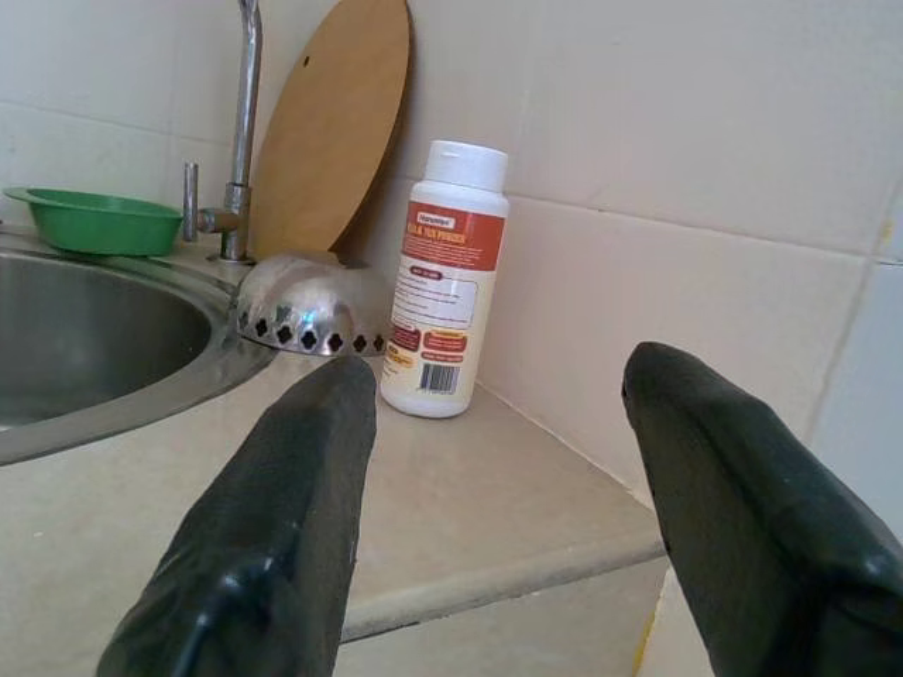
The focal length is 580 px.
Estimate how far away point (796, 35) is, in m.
0.215
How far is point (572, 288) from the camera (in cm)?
30.1
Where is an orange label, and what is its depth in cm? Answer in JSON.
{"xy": [439, 282], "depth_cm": 28.0}
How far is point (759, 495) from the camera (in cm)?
6.2
